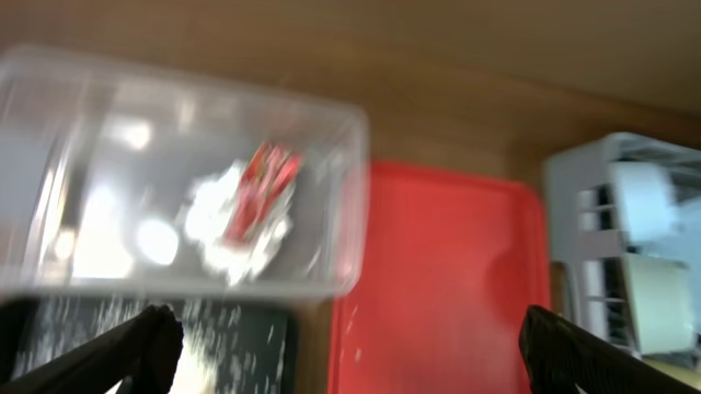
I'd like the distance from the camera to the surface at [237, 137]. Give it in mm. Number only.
423

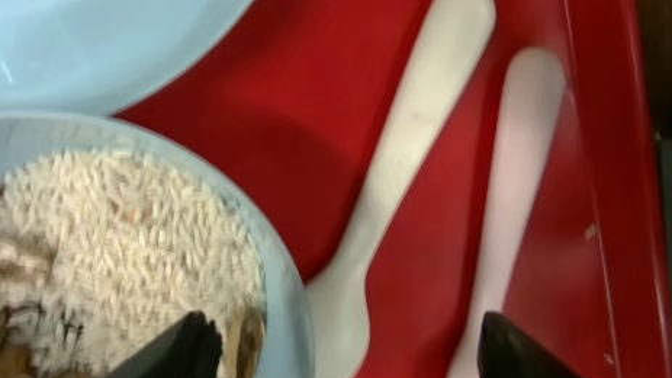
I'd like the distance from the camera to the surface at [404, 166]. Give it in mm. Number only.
156

